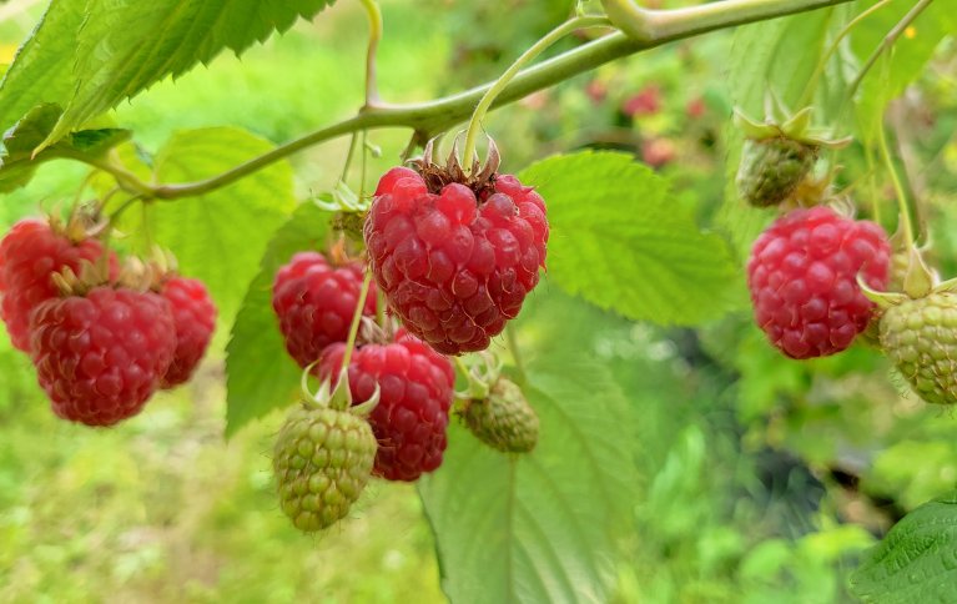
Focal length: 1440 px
Q1. The red raspberry located at 454,255 less wide than 0.0099 metres?
1. No
2. Yes
A1. 1. No

Q2. I need the width of the unripe green raspberry located at 322,464.
A2. 0.013 metres

Q3. Now find how far the berry stem located at 514,73 is from the red raspberry located at 454,255.
1. 0.095 metres
2. 0.048 metres
3. 0.012 metres
4. 0.024 metres
A3. 4. 0.024 metres

Q4. Need depth of the unripe green raspberry located at 322,464 from the camera.
1. 0.571 metres
2. 0.334 metres
3. 0.978 metres
4. 0.195 metres
A4. 4. 0.195 metres

